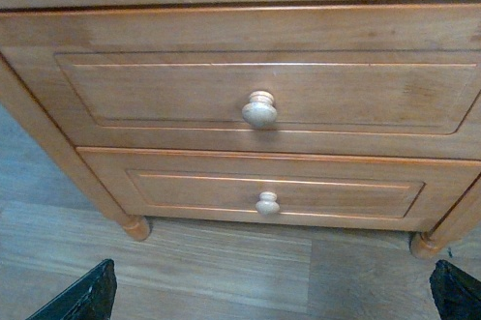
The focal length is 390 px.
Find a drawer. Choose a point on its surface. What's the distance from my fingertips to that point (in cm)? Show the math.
Where the fingertips would meet: pixel (265, 270), depth: about 10.0 cm
Drawer: pixel (316, 190), depth: about 38.9 cm
Ahead = object depth - fingertip depth = 38.9 - 10.0 = 28.9 cm
Right of the fingertips: about 7.5 cm
Down from the fingertips: about -1.5 cm
Total distance = sqrt(ahead^2 + right^2 + down^2) = sqrt(28.9^2 + 7.5^2 + (-1.5)^2) = 29.9 cm
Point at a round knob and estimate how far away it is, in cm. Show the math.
Pixel: (258, 111)
Edges: (259, 91), (259, 127)
Apparent size = 127 - 91 = 36 px
Actual size: about 2.5 cm
Distance from the camera = focal length * actual size / apparent size = 390 * 2.5 / 36 = 27.1 cm
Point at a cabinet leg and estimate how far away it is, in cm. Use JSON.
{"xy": [138, 227], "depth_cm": 55.6}
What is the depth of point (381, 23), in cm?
21.9
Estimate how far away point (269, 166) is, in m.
0.36
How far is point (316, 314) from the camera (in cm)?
50.8
